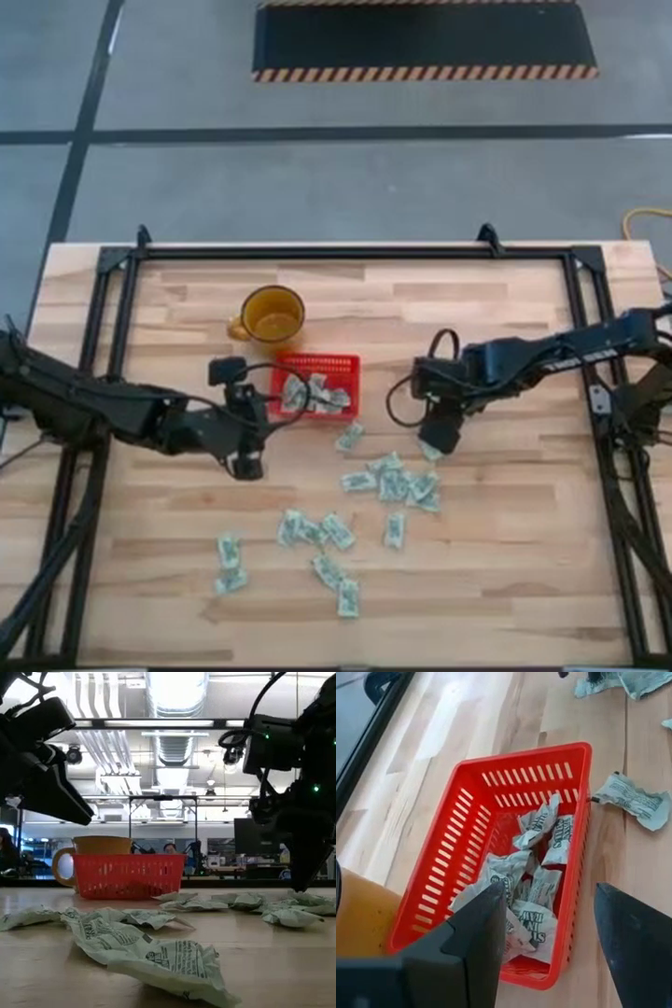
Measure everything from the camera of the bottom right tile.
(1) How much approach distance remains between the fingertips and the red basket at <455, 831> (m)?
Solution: 0.129m
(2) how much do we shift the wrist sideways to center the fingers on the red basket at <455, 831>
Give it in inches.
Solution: left by 2.5in
